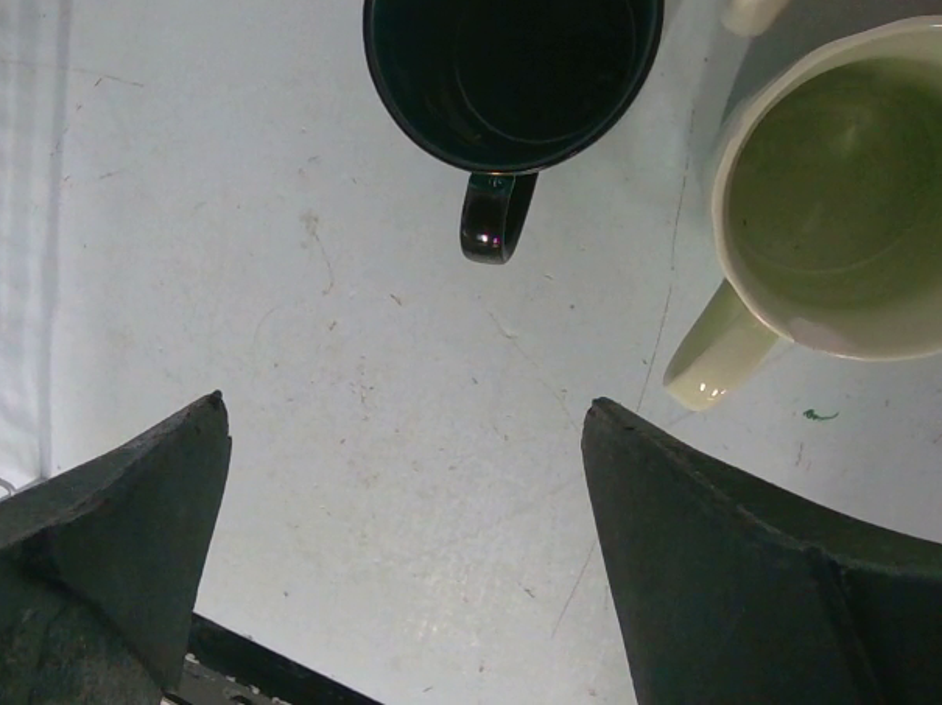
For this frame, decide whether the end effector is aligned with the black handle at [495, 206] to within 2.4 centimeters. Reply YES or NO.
NO.
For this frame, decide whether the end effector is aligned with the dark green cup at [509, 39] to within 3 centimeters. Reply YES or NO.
NO.
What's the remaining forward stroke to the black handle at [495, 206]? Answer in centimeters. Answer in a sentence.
In the gripper's forward direction, the gap from the tips to the black handle at [495, 206] measures 9.2 centimeters.
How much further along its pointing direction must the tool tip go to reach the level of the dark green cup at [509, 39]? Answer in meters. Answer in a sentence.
Along where the gripper points, the separation between its tips and the dark green cup at [509, 39] is 0.180 meters.
